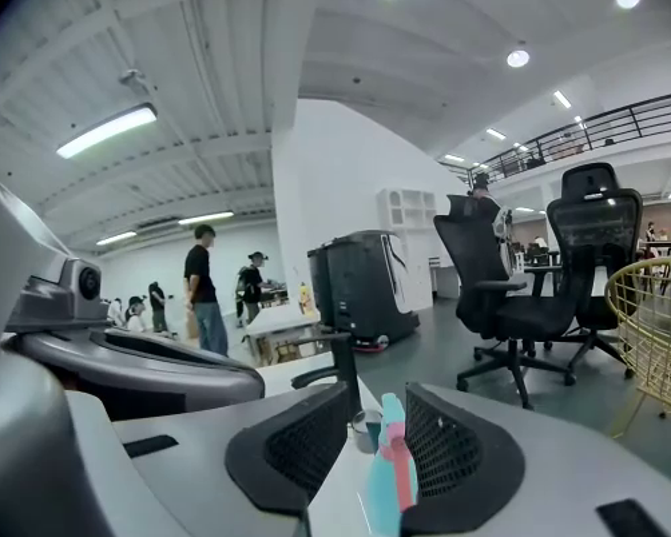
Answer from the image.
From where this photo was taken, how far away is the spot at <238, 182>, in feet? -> 11.0
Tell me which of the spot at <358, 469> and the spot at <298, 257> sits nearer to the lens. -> spot at <358, 469>
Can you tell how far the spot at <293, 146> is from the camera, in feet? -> 6.3
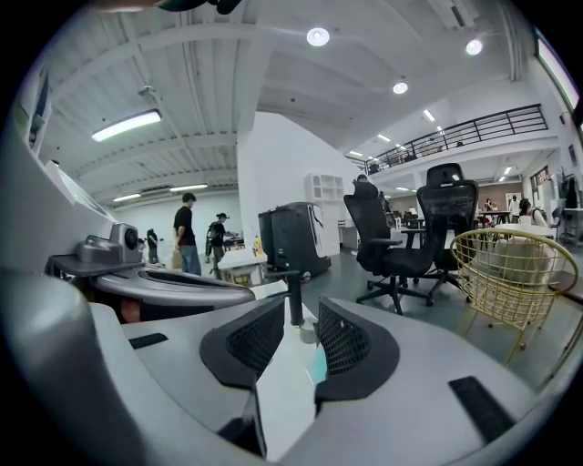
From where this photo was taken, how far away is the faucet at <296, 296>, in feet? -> 1.2
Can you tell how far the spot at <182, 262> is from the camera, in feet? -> 6.1
